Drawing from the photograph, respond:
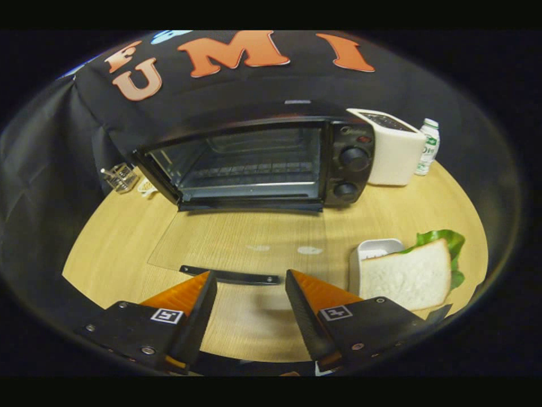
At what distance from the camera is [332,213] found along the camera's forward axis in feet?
1.067

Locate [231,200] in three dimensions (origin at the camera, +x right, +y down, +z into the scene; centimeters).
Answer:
(-7.6, -0.6, 34.1)

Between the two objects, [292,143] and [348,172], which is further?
[292,143]

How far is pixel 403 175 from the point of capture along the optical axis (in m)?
0.326

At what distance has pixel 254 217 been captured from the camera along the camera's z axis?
1.103ft

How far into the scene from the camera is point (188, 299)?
90 millimetres

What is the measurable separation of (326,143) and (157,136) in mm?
290

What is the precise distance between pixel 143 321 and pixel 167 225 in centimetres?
34.1

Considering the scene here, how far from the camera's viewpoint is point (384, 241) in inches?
9.22

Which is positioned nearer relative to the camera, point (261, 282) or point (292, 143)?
point (261, 282)

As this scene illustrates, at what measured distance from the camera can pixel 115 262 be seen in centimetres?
28.5

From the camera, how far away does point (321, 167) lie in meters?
0.244

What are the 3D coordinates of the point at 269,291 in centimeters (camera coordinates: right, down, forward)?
(0.1, 15.0, 24.3)

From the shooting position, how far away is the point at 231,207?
0.339m

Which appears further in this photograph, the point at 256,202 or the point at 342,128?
the point at 256,202

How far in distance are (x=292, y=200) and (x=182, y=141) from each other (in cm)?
21.6

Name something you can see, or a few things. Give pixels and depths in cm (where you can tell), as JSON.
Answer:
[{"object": "black toaster oven", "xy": [272, 160]}, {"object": "small white-and-green bottle", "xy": [429, 146]}, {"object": "white appliance", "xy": [394, 150]}, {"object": "small white tray", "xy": [375, 249], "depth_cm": 24.9}]

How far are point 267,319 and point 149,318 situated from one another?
0.672 feet
